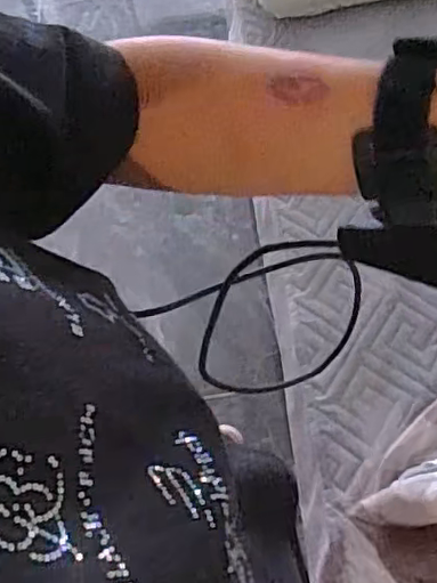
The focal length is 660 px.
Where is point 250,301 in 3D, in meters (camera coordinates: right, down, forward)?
(0.069, 0.017, 1.432)

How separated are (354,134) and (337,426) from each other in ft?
2.010

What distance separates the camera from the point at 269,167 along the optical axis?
0.957 ft

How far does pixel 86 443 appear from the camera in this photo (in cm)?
20.4

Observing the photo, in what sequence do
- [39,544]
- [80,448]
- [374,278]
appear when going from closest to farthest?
1. [39,544]
2. [80,448]
3. [374,278]

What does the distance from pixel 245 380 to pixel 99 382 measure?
1197mm

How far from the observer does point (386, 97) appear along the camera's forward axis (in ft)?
0.809

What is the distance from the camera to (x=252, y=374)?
4.615 feet

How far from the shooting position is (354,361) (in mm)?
842

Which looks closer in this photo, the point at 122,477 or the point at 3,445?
the point at 3,445

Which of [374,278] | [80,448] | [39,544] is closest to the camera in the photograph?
[39,544]

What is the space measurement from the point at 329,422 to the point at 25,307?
26.47 inches

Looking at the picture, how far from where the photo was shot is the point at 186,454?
23.5 cm

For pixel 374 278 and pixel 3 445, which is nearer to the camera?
pixel 3 445

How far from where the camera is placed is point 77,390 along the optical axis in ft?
0.685

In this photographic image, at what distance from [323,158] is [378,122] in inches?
1.30

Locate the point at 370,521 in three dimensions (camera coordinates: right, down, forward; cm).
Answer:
(11.2, 16.4, 52.0)

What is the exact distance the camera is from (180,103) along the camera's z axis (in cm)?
27.6

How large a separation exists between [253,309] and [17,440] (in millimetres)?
1265

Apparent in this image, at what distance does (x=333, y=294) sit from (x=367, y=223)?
0.363 ft

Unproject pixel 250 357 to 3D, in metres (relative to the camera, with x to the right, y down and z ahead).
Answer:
(0.067, 0.129, 1.405)

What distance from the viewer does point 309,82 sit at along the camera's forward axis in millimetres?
263

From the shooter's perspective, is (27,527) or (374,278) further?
(374,278)
